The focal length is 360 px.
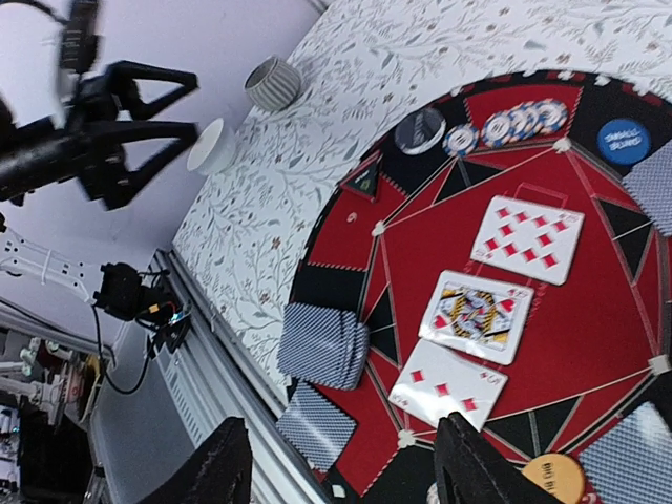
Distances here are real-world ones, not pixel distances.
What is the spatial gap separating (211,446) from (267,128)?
2.083 feet

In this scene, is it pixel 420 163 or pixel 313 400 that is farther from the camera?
pixel 420 163

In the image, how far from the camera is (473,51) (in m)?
0.385

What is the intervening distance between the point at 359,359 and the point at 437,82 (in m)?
0.338

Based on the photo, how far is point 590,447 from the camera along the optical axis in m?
0.173

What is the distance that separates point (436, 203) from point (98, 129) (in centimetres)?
29.5

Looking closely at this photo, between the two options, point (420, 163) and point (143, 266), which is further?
point (143, 266)

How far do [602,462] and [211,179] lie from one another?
2.505ft

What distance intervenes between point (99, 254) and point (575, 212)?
0.861 meters

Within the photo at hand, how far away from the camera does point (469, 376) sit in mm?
251

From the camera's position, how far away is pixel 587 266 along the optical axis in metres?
0.226

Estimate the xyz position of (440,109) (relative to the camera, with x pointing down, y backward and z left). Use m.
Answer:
(-0.161, -0.379, -0.118)

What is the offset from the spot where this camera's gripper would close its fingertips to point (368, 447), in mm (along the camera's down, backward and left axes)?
(121, -188, -25)

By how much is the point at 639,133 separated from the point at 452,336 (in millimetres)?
244

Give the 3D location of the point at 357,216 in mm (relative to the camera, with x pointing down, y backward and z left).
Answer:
(-37, -399, -22)

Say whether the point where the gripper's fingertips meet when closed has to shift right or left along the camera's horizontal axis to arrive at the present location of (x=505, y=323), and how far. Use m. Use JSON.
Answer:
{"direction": "right", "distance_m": 0.127}

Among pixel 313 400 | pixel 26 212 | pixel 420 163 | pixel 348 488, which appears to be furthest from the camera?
pixel 26 212

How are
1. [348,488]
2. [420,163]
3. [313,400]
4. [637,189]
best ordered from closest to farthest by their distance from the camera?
1. [637,189]
2. [348,488]
3. [313,400]
4. [420,163]

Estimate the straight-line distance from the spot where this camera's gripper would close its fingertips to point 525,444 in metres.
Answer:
0.195

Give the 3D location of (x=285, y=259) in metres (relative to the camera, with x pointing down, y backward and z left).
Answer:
(0.013, -0.453, 0.067)

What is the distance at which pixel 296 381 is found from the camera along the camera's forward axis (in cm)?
36.0

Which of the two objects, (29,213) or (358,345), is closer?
(358,345)

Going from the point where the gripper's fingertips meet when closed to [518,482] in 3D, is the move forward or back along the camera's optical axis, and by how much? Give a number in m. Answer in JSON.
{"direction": "back", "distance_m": 0.038}

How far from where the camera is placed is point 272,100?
588 millimetres

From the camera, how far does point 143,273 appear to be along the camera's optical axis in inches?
29.78

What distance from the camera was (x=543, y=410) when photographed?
209 mm

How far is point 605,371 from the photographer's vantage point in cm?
19.0
